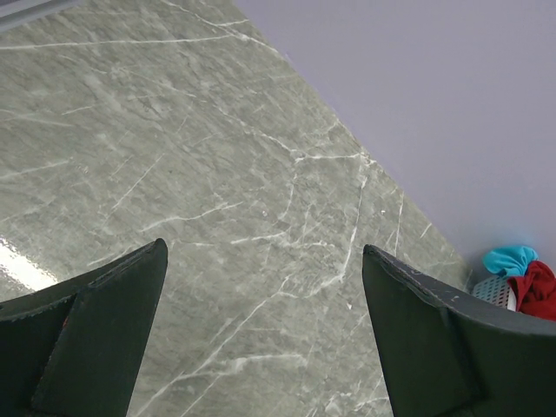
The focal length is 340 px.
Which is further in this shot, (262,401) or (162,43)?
(162,43)

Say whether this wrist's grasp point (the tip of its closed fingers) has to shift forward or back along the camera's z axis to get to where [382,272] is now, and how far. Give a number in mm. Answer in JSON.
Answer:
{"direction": "back", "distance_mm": 29}

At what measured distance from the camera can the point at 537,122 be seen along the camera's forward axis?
0.48 m

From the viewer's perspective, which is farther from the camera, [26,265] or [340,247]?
[340,247]

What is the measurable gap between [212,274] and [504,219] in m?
0.54

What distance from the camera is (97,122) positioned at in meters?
0.35

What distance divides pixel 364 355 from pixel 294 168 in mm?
279

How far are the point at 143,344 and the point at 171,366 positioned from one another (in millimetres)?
215

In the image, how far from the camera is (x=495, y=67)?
18.18 inches

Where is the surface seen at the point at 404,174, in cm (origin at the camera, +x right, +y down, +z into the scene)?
(24.0, -6.9, 63.8)

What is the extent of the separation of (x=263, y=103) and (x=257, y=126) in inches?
1.86

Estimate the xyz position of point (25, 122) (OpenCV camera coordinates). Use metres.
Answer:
(-0.233, -0.082, 0.312)

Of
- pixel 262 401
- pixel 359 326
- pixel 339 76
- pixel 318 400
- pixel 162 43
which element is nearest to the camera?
pixel 262 401

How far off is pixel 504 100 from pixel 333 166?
26.1 cm

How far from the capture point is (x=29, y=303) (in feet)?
0.26

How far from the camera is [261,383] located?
1.184ft

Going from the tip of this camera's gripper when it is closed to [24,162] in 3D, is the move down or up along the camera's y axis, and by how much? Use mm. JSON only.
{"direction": "up", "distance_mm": 60}

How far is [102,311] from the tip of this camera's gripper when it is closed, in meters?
0.07

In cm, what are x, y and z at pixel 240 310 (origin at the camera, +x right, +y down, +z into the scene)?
(-4.0, 11.0, 37.5)

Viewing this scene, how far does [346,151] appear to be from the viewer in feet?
1.94

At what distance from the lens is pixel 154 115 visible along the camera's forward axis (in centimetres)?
39.4

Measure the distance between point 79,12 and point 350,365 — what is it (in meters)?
0.54

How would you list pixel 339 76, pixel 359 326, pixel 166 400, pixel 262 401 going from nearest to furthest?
pixel 166 400 → pixel 262 401 → pixel 359 326 → pixel 339 76

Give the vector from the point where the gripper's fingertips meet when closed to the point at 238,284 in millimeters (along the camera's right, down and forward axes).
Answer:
(-37, 66, 235)

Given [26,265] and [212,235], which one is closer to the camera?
[26,265]

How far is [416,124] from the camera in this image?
1.853ft

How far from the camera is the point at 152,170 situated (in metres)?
0.37
